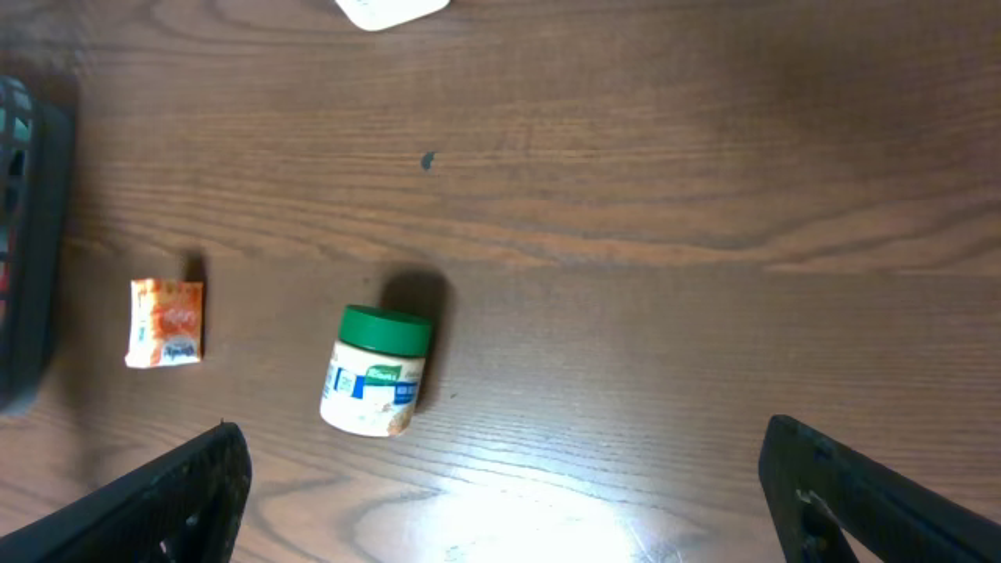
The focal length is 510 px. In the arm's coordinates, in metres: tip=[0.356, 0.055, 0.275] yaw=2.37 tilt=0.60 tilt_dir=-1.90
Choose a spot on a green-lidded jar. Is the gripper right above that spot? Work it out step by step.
Green-lidded jar: pixel (383, 341)
Spot straight below the gripper: (605, 369)
Error right in the picture ~ -0.145 m
Error up in the picture ~ 0.018 m
Picture right, in the arm's axes = (cos(yaw), sin(yaw)) = (cos(2.37), sin(2.37)) = (-0.717, 0.697)
Picture up, in the arm's axes = (-sin(yaw), cos(yaw)) = (-0.697, -0.717)
Move = error right * picture right + error up * picture up = -0.145 * (-0.717, 0.697) + 0.018 * (-0.697, -0.717) = (0.091, -0.114) m
Goal = tip + move = (0.356, 0.055) + (0.091, -0.114) = (0.447, -0.059) m
Length of the move = sqrt(0.091**2 + (-0.114)**2) = 0.146 m
Lined up (within 0.02 m)? 0.146 >= 0.02, so no
